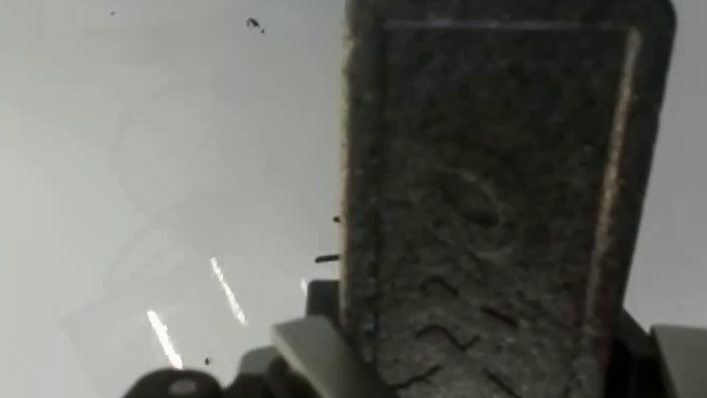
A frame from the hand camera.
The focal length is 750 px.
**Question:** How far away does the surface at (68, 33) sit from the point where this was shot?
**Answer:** roughly 28.4 centimetres

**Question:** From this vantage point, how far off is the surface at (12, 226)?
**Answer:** roughly 29.4 centimetres

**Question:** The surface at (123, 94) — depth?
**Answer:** roughly 28.8 centimetres

